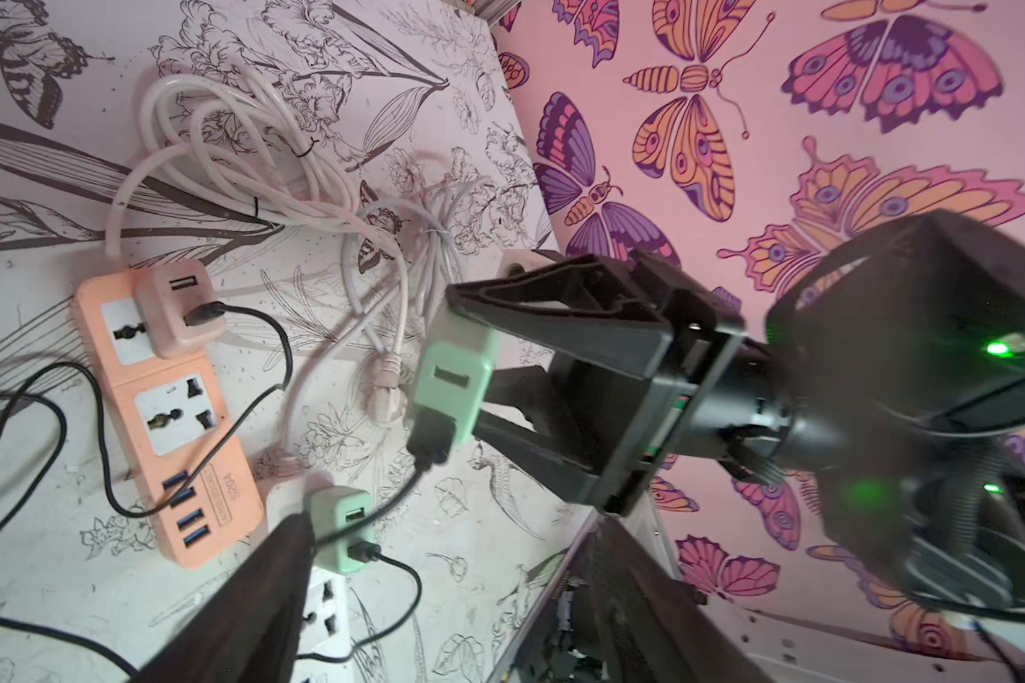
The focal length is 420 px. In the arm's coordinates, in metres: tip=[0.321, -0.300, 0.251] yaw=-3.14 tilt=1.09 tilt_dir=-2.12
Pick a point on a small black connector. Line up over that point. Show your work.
Small black connector: at (364, 552)
Spot straight below the gripper: (188, 509)
Gap right in the picture ≈ 0.081 m
Gap up in the picture ≈ -0.022 m
Picture right, in the arm's axes = (cos(yaw), sin(yaw)) = (cos(-3.14), sin(-3.14)) = (-1.000, -0.002)
Picture up, in the arm's axes = (-sin(yaw), cos(yaw)) = (0.002, -1.000)
Move = gap right × picture right + gap up × picture up = 0.081 × (-1.000, -0.002) + (-0.022) × (0.002, -1.000) = (-0.081, 0.022) m
New position = tip + move = (0.321, -0.300) + (-0.081, 0.022) = (0.240, -0.278) m
Length of the move = √((-0.081)² + 0.022²) = 0.084 m
Lined up before moving (within 0.02 m)? 0.084 ≥ 0.02, so no
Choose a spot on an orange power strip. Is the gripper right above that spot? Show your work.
Orange power strip: at (170, 415)
Spot straight below the gripper: (188, 509)
Gap right in the picture ≈ -0.019 m
Gap up in the picture ≈ 0.045 m
Picture right, in the arm's axes = (cos(yaw), sin(yaw)) = (cos(-3.14), sin(-3.14)) = (-1.000, -0.002)
Picture up, in the arm's axes = (-sin(yaw), cos(yaw)) = (0.002, -1.000)
Move = gap right × picture right + gap up × picture up = -0.019 × (-1.000, -0.002) + 0.045 × (0.002, -1.000) = (0.019, -0.045) m
New position = tip + move = (0.321, -0.300) + (0.019, -0.045) = (0.340, -0.345) m
Length of the move = √(0.019² + (-0.045)²) = 0.049 m
Lined up (within 0.02 m)? 0.049 ≥ 0.02, so no
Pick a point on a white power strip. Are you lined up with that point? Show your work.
White power strip: at (327, 599)
Spot straight below the gripper: (188, 509)
Gap right in the picture ≈ 0.094 m
Gap up in the picture ≈ -0.053 m
Picture right, in the arm's axes = (cos(yaw), sin(yaw)) = (cos(-3.14), sin(-3.14)) = (-1.000, -0.002)
Picture up, in the arm's axes = (-sin(yaw), cos(yaw)) = (0.002, -1.000)
Move = gap right × picture right + gap up × picture up = 0.094 × (-1.000, -0.002) + (-0.053) × (0.002, -1.000) = (-0.094, 0.053) m
New position = tip + move = (0.321, -0.300) + (-0.094, 0.053) = (0.227, -0.247) m
Length of the move = √((-0.094)² + 0.053²) = 0.108 m
Lined up (within 0.02 m)? 0.108 ≥ 0.02, so no
